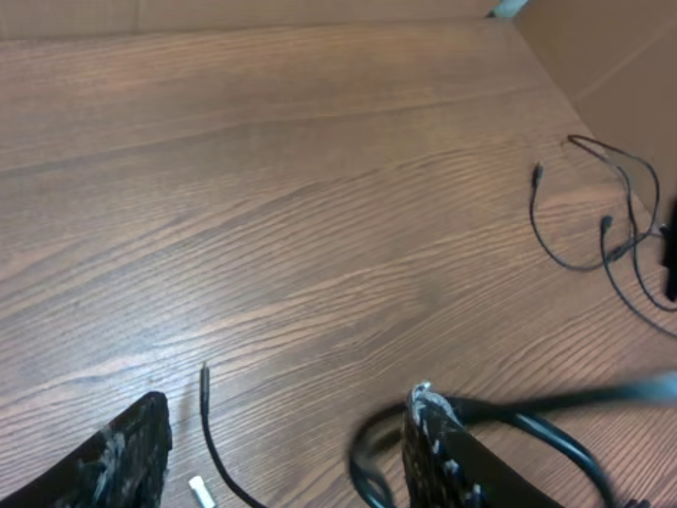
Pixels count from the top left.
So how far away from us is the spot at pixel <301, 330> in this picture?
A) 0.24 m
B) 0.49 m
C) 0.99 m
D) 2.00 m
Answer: B
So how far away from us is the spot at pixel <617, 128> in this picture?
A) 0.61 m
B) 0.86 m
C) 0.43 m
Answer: B
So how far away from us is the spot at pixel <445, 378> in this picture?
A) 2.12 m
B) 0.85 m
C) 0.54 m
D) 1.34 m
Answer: C
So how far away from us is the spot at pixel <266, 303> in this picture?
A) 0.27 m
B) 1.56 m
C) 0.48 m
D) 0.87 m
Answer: C
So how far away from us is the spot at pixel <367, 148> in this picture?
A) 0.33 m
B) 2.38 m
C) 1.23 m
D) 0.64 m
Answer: D
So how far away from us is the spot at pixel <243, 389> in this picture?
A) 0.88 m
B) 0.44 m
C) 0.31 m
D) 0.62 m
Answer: B
